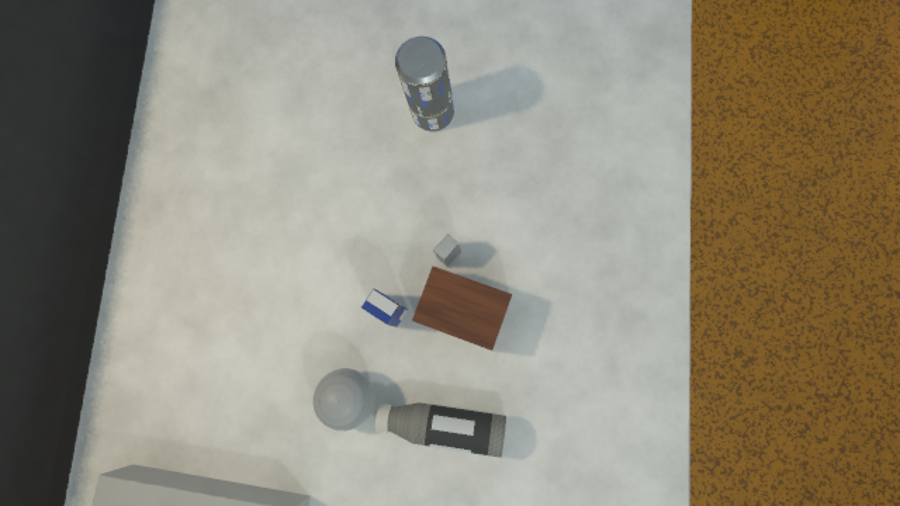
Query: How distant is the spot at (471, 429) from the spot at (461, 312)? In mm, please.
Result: 123 millimetres
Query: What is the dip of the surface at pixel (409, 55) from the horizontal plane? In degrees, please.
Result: 0°
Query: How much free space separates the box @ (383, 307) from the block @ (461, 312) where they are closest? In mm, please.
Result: 17 millimetres
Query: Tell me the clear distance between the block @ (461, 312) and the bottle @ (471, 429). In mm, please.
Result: 67 millimetres
